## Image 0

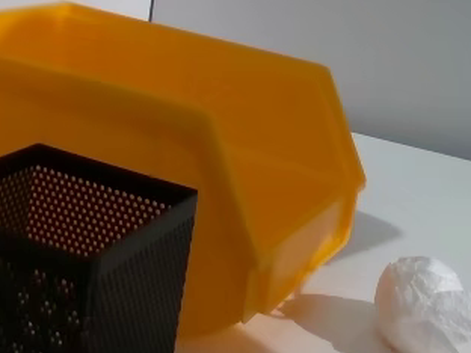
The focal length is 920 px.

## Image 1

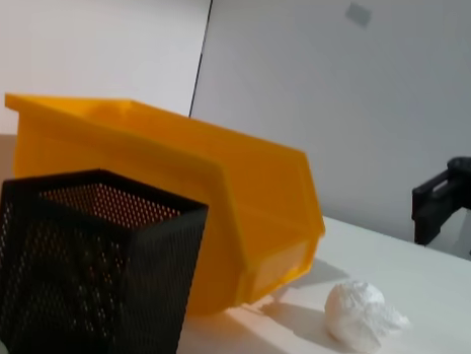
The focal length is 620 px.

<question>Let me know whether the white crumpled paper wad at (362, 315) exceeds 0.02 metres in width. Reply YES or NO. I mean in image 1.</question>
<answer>YES</answer>
